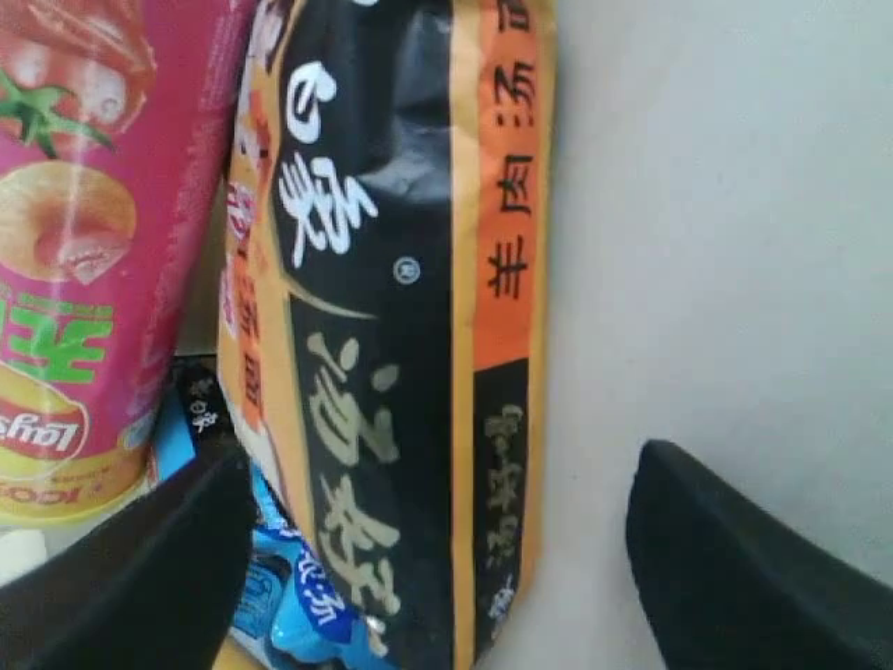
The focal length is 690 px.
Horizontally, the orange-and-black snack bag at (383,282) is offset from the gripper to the left.
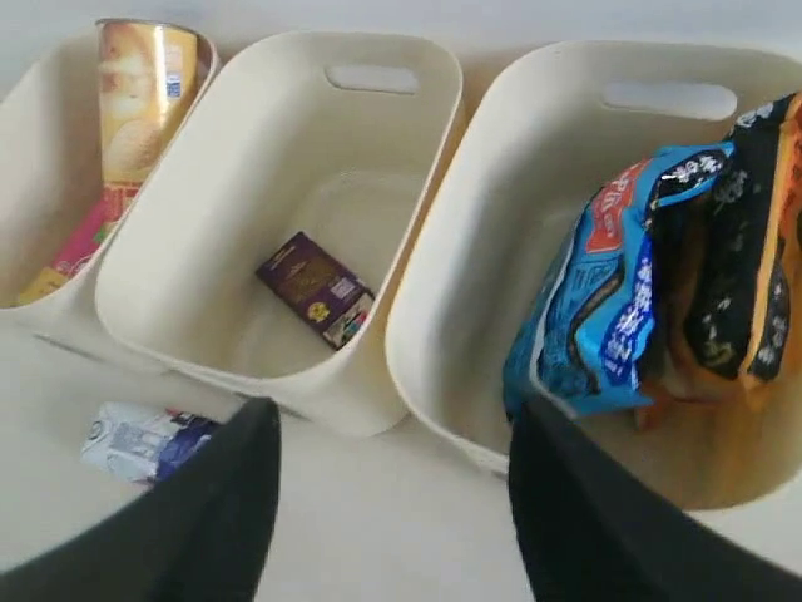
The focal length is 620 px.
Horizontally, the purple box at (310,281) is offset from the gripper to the left.
